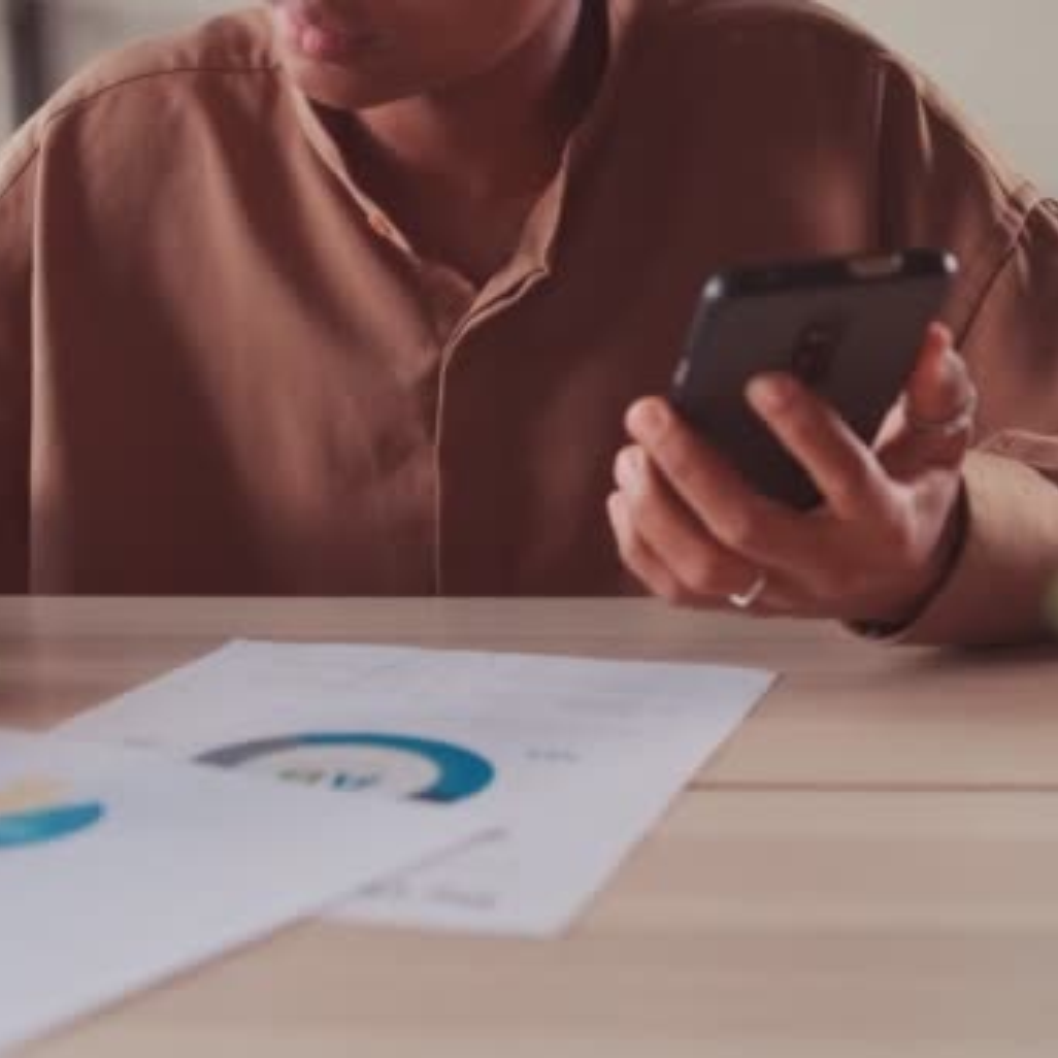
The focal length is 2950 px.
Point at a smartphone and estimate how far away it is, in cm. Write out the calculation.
Location: (808, 344)
Endpoints: (691, 425), (951, 255)
Apparent size = √((951 − 691)² + (425 − 255)²) = 311 px
Physical size ≈ 10.8 cm
Distance = focal length × physical size ÷ apparent size = 2950 × 10.8 ÷ 311 = 102.4 cm
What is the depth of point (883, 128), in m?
1.530
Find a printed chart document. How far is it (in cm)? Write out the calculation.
Location: (456, 756)
Endpoints: (66, 725), (685, 781)
Apparent size = √((685 − 66)² + (781 − 725)²) = 622 px
Physical size ≈ 21.7 cm
Distance = focal length × physical size ÷ apparent size = 2950 × 21.7 ÷ 622 = 102.9 cm
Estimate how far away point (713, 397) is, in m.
1.027
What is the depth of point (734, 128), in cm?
152.6
